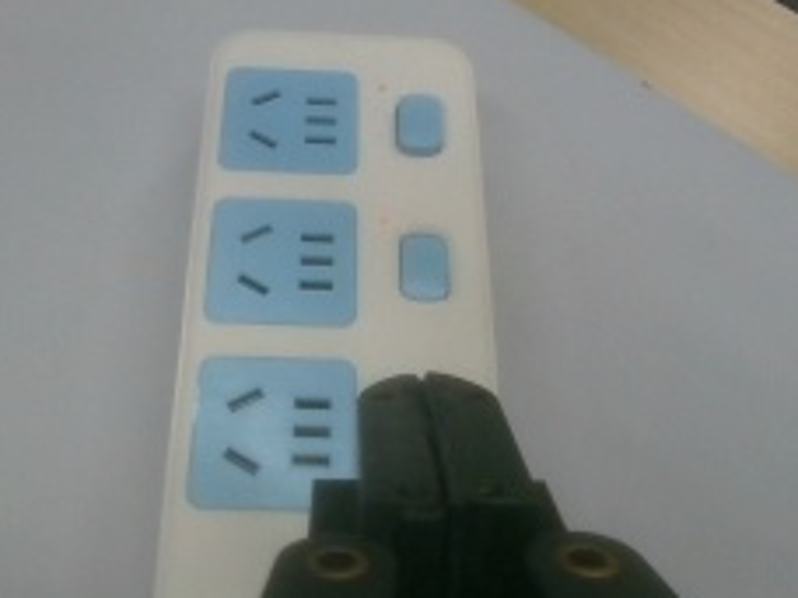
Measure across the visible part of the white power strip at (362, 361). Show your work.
Actual size: about 7.0 cm
Edges: (183, 342), (493, 375)
Size in pixels = sqrt((493 - 183)^2 + (375 - 342)^2) = 312 px
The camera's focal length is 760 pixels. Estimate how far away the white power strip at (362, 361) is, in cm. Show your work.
Distance from the camera = focal length * actual size / size in pixels = 760 * 7.0 / 312 = 17.1 cm
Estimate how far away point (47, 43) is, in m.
0.239
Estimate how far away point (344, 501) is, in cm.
8.8
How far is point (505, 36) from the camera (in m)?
0.253
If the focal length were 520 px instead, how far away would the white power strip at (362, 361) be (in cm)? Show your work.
Distance from the camera = focal length * actual size / size in pixels = 520 * 7.0 / 312 = 11.7 cm
